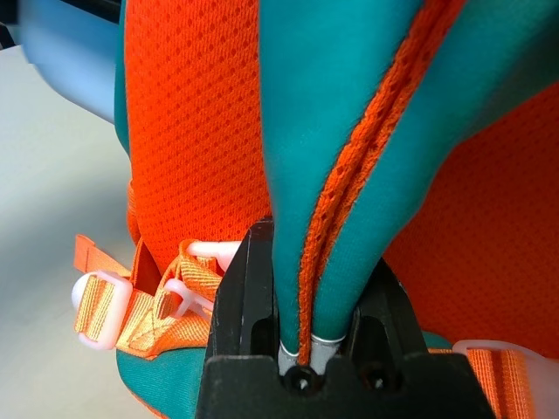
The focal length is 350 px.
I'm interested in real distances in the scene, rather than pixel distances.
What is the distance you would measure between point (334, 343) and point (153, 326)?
7.2 centimetres

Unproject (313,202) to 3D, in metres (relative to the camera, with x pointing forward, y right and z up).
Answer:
(0.068, 0.008, 0.001)

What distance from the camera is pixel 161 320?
0.12 meters

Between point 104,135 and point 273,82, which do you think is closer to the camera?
point 273,82

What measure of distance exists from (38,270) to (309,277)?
25.5 centimetres

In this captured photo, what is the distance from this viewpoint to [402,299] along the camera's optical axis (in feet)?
0.26

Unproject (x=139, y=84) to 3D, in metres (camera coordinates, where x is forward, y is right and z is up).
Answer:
(0.106, -0.041, 0.038)

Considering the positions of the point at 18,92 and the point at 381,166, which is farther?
the point at 18,92

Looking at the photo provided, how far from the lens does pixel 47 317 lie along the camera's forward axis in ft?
0.74

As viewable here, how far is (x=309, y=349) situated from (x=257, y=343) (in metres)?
0.02

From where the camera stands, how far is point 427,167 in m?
0.06

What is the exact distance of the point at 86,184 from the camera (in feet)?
1.07

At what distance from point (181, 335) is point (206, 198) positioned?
49mm

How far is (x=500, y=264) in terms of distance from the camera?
4.26 inches

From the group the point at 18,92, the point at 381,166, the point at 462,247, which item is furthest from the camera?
the point at 18,92

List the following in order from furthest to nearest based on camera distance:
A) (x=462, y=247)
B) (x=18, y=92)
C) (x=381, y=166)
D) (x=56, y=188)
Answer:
(x=18, y=92) → (x=56, y=188) → (x=462, y=247) → (x=381, y=166)

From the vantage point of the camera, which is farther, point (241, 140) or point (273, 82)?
point (241, 140)

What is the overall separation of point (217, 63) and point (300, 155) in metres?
0.05

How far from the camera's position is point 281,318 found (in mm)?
78

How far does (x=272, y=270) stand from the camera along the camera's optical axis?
0.284 feet

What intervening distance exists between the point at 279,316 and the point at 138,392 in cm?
7.6

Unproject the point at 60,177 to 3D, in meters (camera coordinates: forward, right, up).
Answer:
(0.335, -0.205, 0.030)

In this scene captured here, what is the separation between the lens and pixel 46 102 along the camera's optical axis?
0.46m
